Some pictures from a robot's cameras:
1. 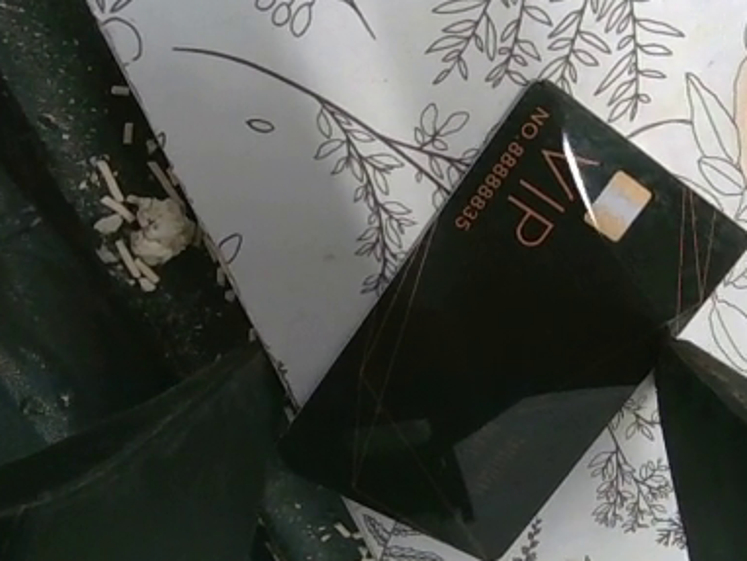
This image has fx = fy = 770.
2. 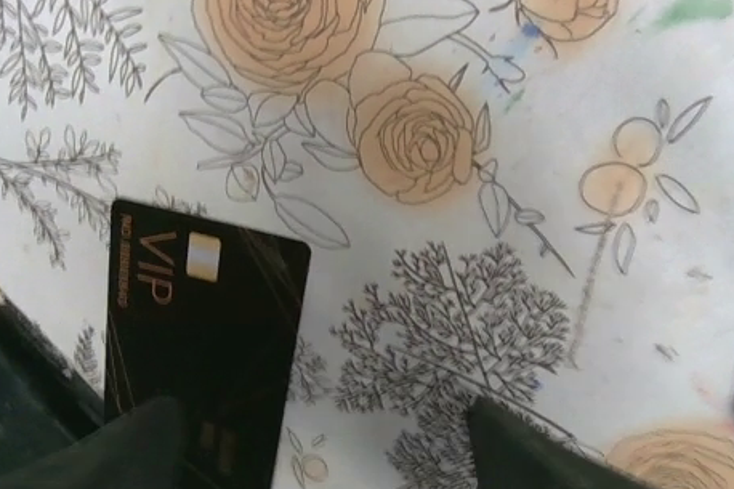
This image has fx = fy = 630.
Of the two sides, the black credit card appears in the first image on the right.
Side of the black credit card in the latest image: left.
